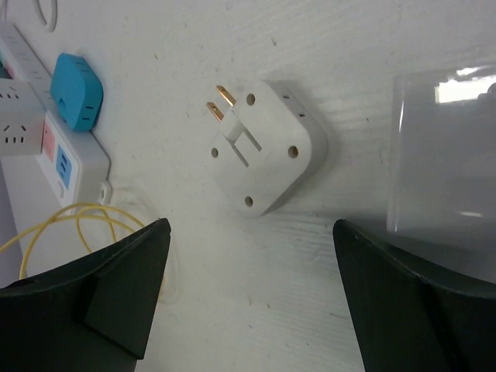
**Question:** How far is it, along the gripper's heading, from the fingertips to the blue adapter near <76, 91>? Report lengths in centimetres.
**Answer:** Looks like 16.5 cm.

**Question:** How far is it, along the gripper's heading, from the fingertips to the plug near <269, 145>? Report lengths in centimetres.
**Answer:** Looks like 3.1 cm.

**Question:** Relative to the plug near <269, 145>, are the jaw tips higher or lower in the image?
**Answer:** The jaw tips are lower in the image.

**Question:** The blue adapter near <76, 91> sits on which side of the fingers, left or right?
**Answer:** Confirmed: left.

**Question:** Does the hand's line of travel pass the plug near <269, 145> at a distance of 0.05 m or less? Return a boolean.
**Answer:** True

